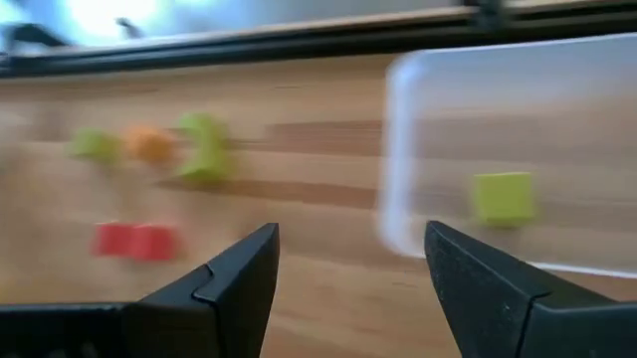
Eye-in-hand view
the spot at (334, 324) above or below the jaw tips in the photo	below
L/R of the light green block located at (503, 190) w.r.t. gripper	right
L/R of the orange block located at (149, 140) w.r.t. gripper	left
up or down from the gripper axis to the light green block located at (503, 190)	down
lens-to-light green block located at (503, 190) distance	202 mm
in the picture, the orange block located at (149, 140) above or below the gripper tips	above
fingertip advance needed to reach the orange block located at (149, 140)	213 mm
